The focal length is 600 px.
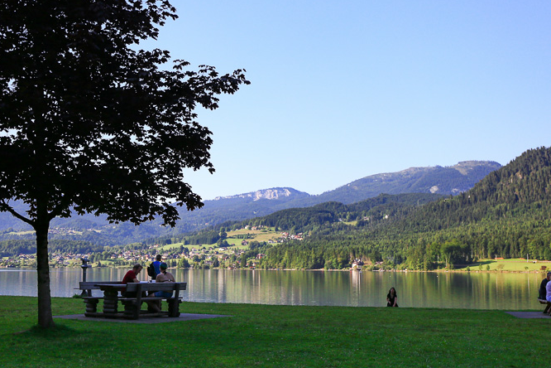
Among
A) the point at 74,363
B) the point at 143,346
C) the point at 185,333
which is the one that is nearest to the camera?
the point at 74,363

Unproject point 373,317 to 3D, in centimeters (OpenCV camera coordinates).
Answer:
(340, 461, 2076)

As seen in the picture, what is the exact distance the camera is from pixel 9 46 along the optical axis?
1404cm

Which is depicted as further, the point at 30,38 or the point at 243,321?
the point at 243,321

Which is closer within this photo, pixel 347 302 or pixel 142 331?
pixel 142 331

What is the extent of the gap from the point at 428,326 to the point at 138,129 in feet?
33.2

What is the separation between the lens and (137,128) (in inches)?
571

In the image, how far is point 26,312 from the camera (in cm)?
2078

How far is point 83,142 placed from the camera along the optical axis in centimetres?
1438

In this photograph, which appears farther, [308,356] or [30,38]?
[30,38]

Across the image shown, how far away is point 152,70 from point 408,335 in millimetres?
9183

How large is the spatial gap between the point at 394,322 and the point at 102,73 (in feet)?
37.3

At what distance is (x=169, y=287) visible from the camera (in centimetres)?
1941

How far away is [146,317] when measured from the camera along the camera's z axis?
1928 centimetres

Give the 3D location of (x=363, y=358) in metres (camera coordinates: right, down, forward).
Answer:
(1.70, 3.36, 11.55)

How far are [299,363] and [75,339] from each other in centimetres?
562

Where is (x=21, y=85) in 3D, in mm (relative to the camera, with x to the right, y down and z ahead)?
(-5663, -2184, 13300)

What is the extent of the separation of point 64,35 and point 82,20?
1.86 ft

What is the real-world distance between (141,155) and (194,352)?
5.17m

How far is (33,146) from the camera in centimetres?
1394

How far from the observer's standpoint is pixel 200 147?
14927mm

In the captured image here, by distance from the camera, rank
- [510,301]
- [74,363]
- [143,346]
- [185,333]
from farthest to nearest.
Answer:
1. [510,301]
2. [185,333]
3. [143,346]
4. [74,363]

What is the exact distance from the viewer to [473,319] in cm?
1982
